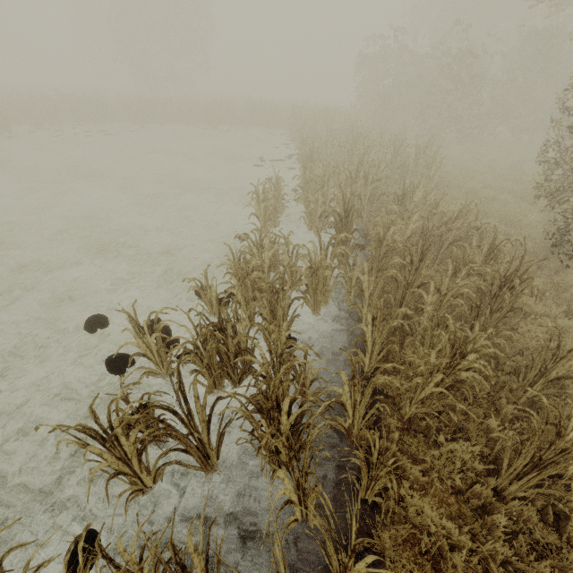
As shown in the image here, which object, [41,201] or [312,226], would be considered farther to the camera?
[41,201]

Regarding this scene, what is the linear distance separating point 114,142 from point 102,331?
17.9 m

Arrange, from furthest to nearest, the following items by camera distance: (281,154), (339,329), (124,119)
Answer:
1. (124,119)
2. (281,154)
3. (339,329)

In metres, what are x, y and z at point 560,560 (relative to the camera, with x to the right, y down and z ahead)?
(2.64, 2.64, 2.75)

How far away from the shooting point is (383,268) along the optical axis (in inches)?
254

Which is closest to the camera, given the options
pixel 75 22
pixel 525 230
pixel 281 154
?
pixel 525 230

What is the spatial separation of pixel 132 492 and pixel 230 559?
1260 mm

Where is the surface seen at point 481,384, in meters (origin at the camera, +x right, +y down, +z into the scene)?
(2.77, 1.39, 4.07)

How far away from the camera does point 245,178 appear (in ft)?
45.8

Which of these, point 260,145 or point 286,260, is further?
point 260,145

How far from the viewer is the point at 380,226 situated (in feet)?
21.2

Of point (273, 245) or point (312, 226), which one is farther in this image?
point (312, 226)

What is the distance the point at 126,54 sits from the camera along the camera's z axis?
30.4 m

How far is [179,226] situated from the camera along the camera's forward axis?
32.4 feet

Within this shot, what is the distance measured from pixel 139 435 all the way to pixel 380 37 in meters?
29.4

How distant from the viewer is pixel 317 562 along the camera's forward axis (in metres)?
2.94

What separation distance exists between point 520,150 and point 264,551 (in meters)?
22.8

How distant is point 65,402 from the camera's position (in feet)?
15.4

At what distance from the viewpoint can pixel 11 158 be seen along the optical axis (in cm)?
1519

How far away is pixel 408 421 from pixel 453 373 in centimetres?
111

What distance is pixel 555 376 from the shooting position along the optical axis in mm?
3828

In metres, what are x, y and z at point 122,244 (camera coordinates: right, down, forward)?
(-5.07, -1.29, 8.84)

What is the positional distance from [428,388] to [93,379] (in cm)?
536
